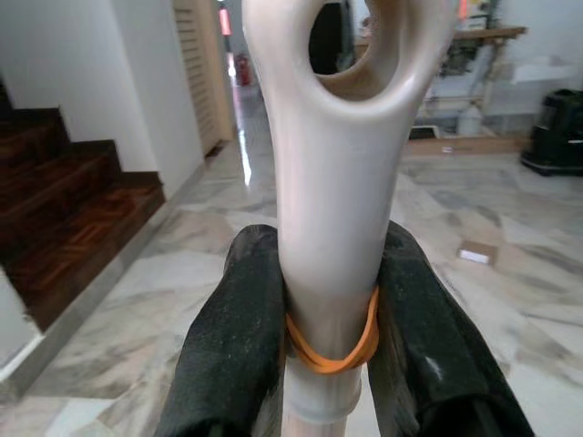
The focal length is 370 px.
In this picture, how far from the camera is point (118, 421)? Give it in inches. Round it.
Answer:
around 35 in
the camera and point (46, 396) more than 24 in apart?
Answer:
yep
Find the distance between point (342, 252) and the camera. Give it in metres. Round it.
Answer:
around 0.06 m
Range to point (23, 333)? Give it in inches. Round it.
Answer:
around 39 in
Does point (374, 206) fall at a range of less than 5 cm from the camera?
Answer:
nope
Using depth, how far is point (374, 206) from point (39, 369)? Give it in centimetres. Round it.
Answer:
around 126 cm
